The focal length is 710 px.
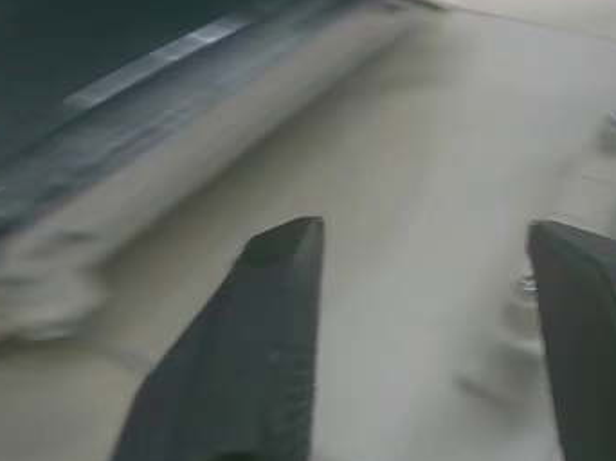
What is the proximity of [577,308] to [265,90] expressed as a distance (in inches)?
8.31

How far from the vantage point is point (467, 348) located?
21.5 cm

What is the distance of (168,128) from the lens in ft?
0.792

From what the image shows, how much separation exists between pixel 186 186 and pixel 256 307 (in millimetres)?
180

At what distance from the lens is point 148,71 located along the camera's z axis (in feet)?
0.931

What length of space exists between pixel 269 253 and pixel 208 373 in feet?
0.066

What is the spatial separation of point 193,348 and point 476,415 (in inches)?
5.73

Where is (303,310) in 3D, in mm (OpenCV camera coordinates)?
(0, 9, 77)

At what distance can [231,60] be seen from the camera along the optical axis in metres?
0.282

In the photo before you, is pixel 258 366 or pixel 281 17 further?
pixel 281 17

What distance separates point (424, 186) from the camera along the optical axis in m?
0.280

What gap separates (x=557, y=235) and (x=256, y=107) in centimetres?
19.7

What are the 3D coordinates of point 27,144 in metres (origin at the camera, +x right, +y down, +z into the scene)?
(-0.093, -0.029, 0.245)

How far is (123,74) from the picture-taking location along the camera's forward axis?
28.2 cm

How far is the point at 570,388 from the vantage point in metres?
0.077

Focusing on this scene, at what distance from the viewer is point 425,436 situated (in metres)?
0.194

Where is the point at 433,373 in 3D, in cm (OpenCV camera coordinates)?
(3.7, 4.2, 21.0)

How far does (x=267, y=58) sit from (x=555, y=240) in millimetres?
211

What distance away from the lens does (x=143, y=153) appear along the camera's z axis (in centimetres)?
23.1
